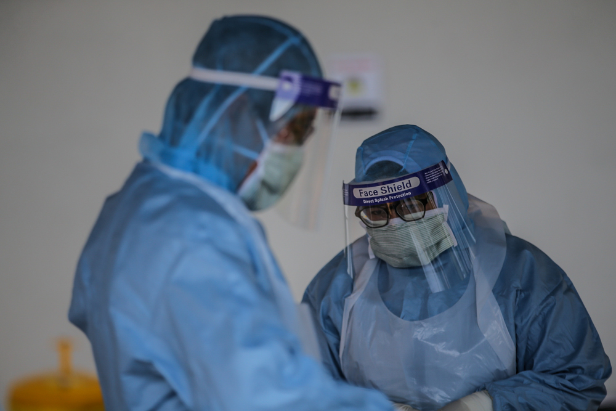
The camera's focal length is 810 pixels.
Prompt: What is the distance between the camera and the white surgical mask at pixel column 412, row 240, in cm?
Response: 140 cm

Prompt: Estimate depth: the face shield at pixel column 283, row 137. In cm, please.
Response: 113 cm

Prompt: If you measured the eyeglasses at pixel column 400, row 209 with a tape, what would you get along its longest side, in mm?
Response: 135 mm

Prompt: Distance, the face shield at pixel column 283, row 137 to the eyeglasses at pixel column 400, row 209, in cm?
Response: 35 cm

